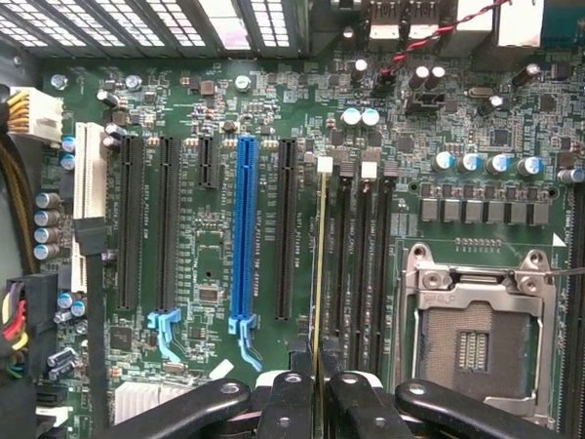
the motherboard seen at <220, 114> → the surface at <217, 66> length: 2.5 centimetres.
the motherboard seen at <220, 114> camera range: 20.0 centimetres.
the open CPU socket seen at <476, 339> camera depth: 19.0 centimetres.
